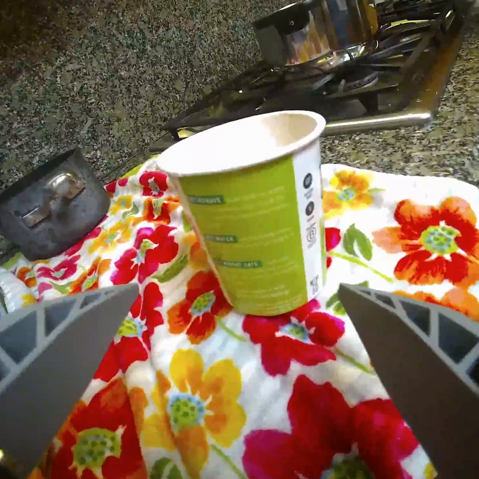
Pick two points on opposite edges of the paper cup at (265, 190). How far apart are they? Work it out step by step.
Real size ≈ 11.5 cm
Edge pixels: (230, 122), (318, 291)
Apparent size = √((318 - 230)² + (291 - 122)²) = 191 px
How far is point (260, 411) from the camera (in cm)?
13.7
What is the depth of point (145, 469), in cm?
13.0
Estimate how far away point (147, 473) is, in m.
0.12
